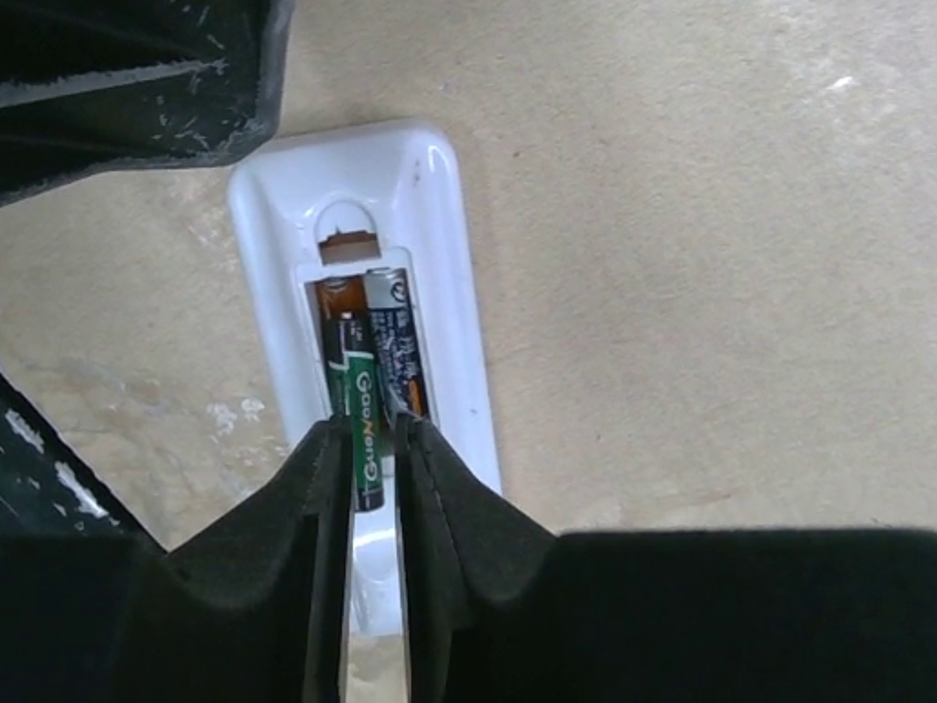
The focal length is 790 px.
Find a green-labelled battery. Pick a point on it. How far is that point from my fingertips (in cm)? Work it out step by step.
Where the fingertips would meet: pixel (375, 417), depth ≈ 14.8 cm
Green-labelled battery: pixel (346, 337), depth ≈ 17.1 cm
Forward = object depth - fingertip depth = 17.1 - 14.8 = 2.3 cm
Right of the fingertips ≈ -0.7 cm
Down from the fingertips ≈ -1.3 cm
Straight-line distance = sqrt(forward^2 + right^2 + down^2) = sqrt(2.3^2 + (-0.7)^2 + (-1.3)^2) = 2.7 cm
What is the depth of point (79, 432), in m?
0.203
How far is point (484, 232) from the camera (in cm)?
18.3
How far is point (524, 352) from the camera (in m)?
0.195
